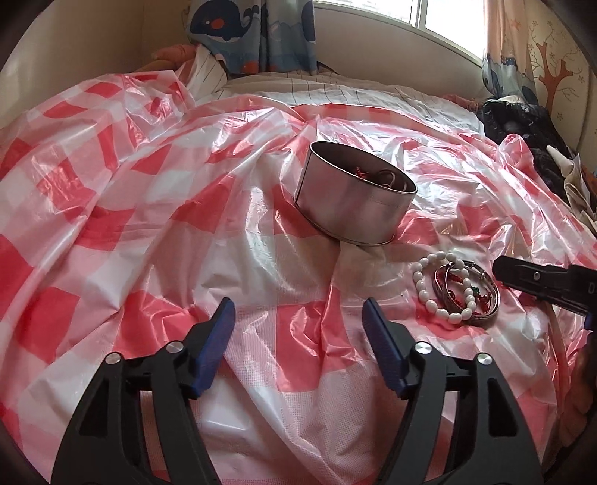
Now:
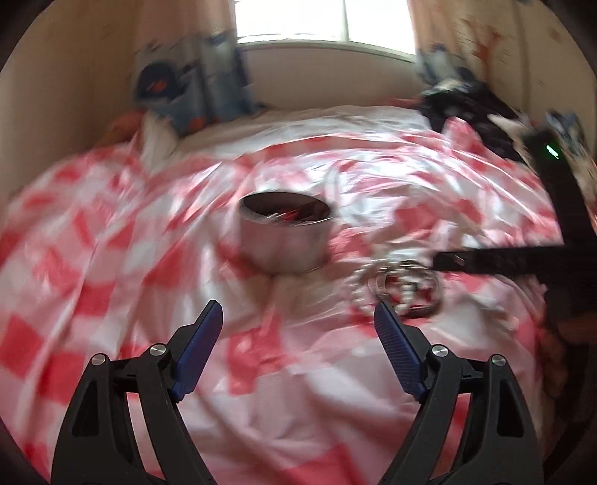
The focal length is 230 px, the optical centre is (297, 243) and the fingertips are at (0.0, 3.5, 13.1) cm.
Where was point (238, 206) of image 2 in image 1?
[301, 153]
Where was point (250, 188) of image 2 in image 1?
[311, 139]
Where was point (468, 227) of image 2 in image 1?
[523, 245]
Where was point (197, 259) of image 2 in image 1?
[245, 201]
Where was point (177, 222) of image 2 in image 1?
[222, 156]
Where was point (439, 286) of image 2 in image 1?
[494, 298]
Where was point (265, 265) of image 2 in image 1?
[326, 226]
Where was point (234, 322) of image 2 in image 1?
[287, 289]
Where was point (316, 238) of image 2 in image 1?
[392, 210]
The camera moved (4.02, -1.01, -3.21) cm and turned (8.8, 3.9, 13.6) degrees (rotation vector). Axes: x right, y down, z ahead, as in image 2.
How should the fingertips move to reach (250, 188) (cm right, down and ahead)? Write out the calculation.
Same point in image 1: (311, 139)
Lens distortion: small
Without the rotation = (311, 139) rotated by (-8.8, -3.9, -13.6) degrees = (276, 180)
Parallax in x = 276 − 250 = 26 px
Pixels from centre = 276 − 297 = -21 px
Depth = (focal length × move right − pixels from centre × move ahead) ÷ parallax = (230 × 4.02 − (-21) × (-3.21)) ÷ 26 = (924.6 − 67.41) ÷ 26 = 857.19 ÷ 26 = 33.0 cm
Right of the camera ≈ -6.9 cm
Down from the camera ≈ -8.1 cm
From the fingertips = (right, down, depth) − fingertips = (-6.9, -8.1, 33.0) − (0.0, 3.5, 13.1) = (-6.9, -11.6, 19.9) cm
Would closing now pinch that exact spot? no
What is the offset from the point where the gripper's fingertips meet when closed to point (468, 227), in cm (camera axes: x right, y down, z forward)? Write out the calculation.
Same point in image 1: (523, 245)
Lens distortion: too large to triangulate
Estimated depth ≈ 22.8 cm
Right of the camera ≈ 21.3 cm
Down from the camera ≈ -2.0 cm
From the fingertips = (right, down, depth) − fingertips = (21.3, -2.0, 22.8) − (0.0, 3.5, 13.1) = (21.3, -5.5, 9.7) cm
Would closing now pinch that exact spot? no
